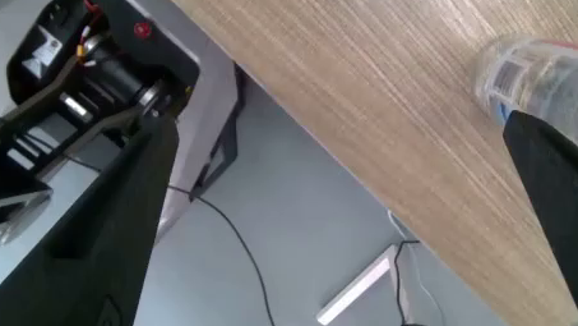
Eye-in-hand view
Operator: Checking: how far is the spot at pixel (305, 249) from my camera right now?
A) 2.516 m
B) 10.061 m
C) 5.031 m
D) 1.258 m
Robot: D
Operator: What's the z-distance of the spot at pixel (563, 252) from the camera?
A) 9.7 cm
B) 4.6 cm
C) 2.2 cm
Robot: A
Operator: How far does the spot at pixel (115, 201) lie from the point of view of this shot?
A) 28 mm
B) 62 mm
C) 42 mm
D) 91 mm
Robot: D
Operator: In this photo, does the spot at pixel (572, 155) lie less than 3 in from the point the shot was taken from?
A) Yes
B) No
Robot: B
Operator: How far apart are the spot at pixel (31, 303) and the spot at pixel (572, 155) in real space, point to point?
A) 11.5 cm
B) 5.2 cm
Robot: A
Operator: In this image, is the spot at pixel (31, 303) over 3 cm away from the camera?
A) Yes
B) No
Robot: A
